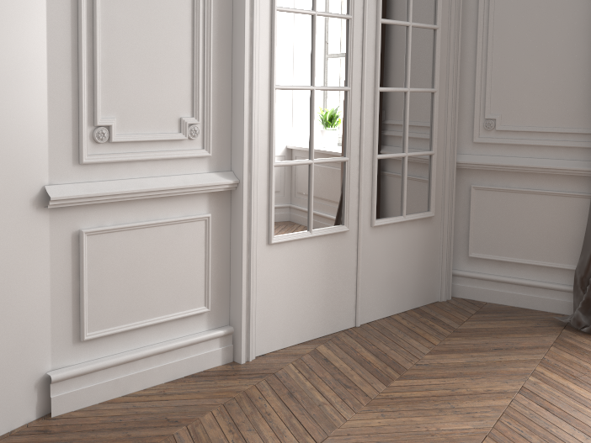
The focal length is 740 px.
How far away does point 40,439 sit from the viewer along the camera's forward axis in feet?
8.12

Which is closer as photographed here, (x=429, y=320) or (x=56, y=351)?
(x=56, y=351)

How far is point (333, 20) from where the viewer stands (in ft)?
11.0

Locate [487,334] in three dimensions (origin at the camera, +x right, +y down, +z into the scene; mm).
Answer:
(920, 539, 3699)

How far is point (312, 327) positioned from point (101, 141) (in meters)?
1.41

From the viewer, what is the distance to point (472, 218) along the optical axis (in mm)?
4241

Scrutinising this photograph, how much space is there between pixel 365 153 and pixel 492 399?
1.30 meters

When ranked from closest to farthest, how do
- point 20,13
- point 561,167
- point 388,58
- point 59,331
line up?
1. point 20,13
2. point 59,331
3. point 388,58
4. point 561,167

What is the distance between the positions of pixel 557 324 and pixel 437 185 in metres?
0.92

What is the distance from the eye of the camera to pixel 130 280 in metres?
2.82

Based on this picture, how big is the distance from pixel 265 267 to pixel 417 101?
4.24ft

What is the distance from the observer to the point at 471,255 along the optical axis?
14.0 feet

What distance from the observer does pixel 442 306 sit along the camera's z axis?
415 centimetres

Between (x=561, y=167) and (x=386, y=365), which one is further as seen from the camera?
(x=561, y=167)

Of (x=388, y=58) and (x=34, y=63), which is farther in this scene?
(x=388, y=58)

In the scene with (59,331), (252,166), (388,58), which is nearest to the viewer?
(59,331)

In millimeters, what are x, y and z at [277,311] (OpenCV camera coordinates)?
(-82, 397, 3347)

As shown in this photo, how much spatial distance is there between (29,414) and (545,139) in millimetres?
2876

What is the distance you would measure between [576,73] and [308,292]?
1.82m

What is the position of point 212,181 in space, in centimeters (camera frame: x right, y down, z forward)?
(-34, -16, 299)

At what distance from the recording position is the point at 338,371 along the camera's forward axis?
124 inches

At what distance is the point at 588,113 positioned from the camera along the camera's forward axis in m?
3.88

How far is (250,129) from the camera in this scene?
307cm
